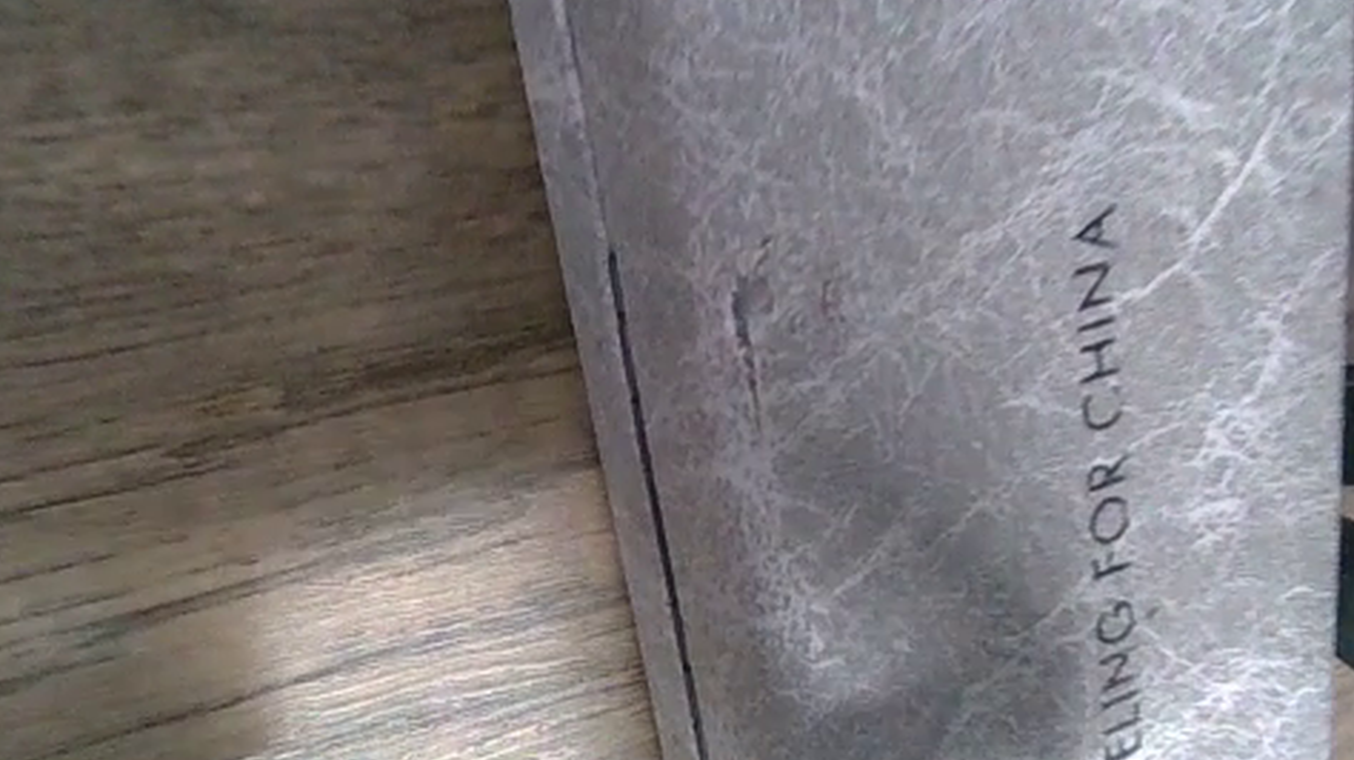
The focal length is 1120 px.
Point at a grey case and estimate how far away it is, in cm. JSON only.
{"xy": [938, 64], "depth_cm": 8.0}
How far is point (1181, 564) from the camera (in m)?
0.103
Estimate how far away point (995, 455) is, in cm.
9.0
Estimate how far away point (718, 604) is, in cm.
8.9
